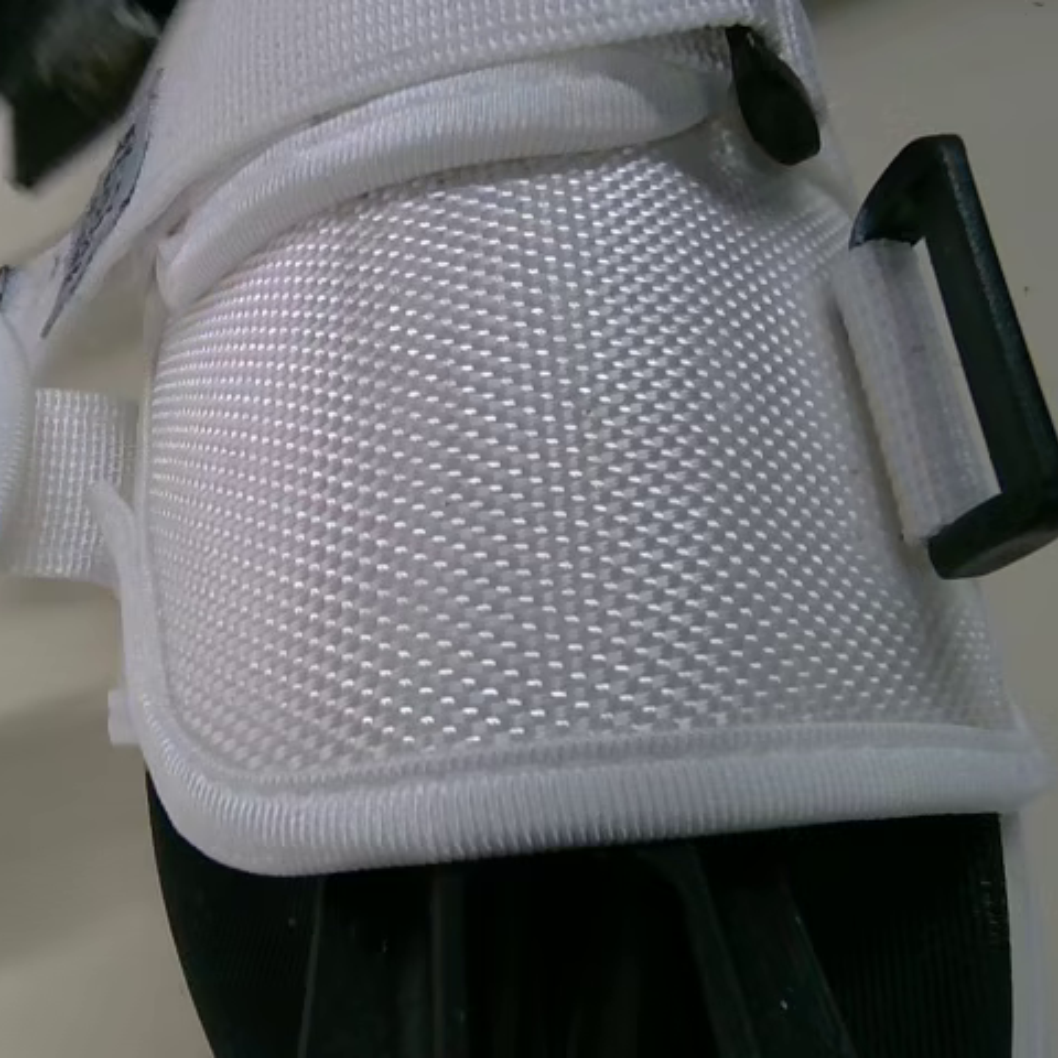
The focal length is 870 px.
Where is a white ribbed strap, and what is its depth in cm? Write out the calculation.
Location: (937, 463)
Endpoints: (874, 240), (952, 518)
Size in pixels = √((952 − 874)² + (518 − 240)²) = 289 px
Actual size ≈ 2.5 cm
Depth = focal length × actual size / size in pixels = 870 × 2.5 / 289 = 7.5 cm
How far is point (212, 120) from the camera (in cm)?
8.2
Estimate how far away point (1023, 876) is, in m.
0.083
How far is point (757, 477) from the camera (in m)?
0.070
